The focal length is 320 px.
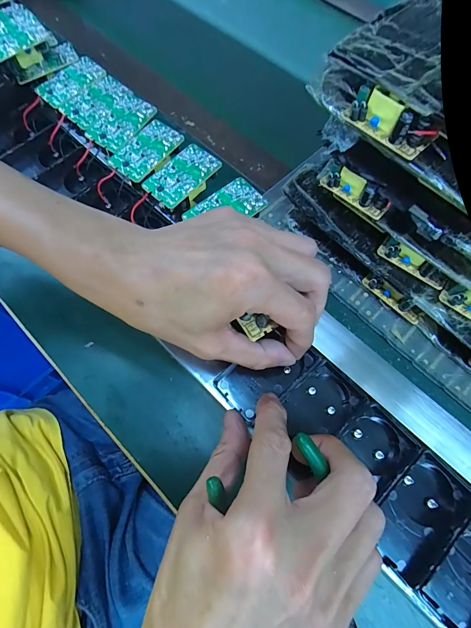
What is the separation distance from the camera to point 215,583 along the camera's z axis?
5.37 inches

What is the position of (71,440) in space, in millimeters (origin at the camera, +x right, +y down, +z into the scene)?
(-197, 152, 386)

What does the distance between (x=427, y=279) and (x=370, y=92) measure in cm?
15.8

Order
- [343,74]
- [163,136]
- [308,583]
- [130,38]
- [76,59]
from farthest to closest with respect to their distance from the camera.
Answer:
[130,38]
[76,59]
[163,136]
[343,74]
[308,583]

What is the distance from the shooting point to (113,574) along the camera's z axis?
330mm

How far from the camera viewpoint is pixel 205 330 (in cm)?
18.2

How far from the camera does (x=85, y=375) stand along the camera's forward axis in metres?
0.31

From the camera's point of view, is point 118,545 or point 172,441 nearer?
point 172,441

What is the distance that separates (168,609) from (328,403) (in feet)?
0.50

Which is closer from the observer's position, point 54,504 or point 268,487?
point 268,487

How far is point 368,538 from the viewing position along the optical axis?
16.0 cm

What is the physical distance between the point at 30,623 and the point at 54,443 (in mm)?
162

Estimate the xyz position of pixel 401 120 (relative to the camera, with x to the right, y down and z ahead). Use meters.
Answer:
(0.111, -0.130, 0.215)

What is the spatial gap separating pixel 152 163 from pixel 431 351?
1.003 ft

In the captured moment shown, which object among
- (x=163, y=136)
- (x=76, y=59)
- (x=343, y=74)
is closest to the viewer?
(x=343, y=74)

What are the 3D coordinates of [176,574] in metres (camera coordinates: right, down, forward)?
(-0.028, 0.125, 0.153)

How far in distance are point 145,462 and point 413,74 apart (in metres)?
0.36

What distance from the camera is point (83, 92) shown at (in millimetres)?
308

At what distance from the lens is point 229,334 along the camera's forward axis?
7.73 inches

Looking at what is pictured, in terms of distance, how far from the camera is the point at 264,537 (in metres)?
0.14

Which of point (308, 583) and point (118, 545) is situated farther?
point (118, 545)

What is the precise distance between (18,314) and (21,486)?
174 millimetres

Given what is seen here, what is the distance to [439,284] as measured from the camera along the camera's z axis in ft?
0.93
